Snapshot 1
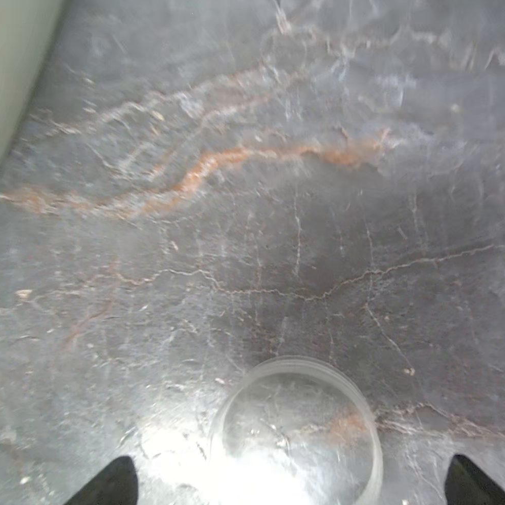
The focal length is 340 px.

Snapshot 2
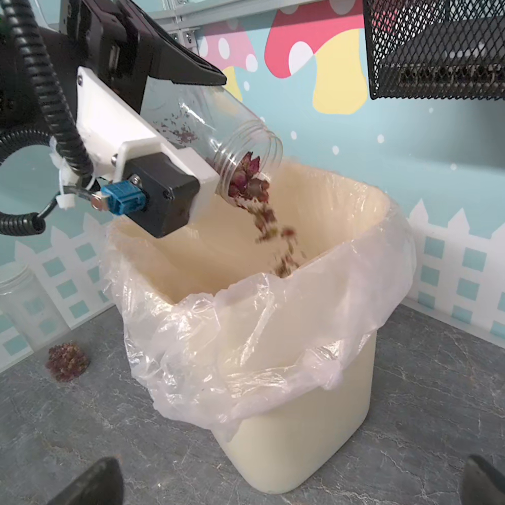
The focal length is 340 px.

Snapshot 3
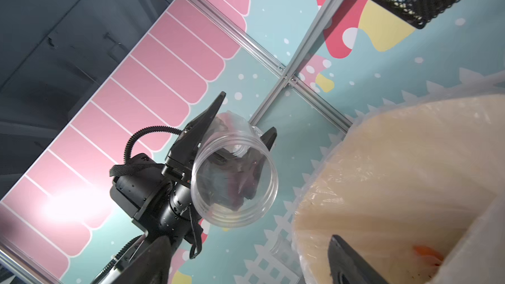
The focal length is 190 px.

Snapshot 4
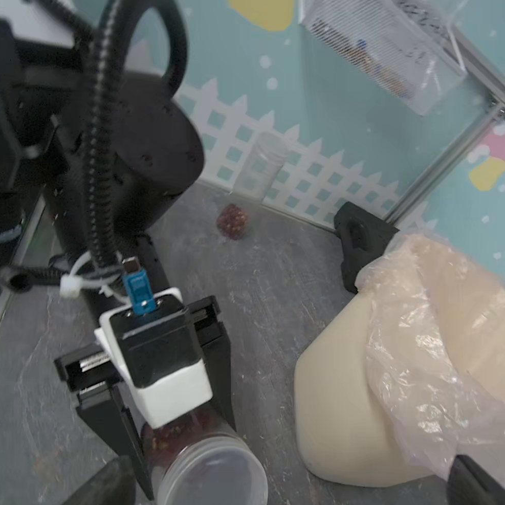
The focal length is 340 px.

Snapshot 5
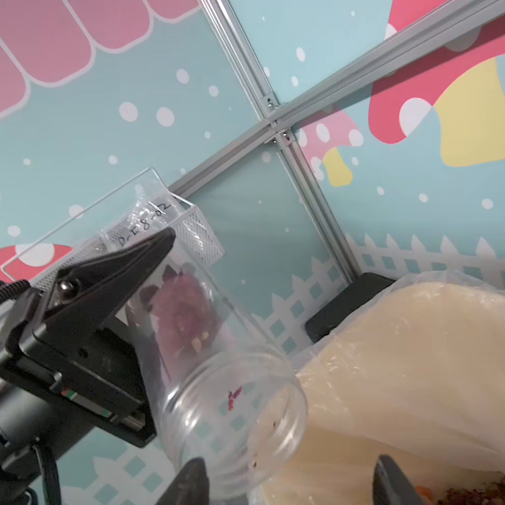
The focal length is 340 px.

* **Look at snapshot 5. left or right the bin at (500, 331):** right
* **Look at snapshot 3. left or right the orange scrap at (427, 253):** right
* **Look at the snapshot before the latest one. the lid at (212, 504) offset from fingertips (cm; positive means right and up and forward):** (-4.0, -7.7, 4.5)
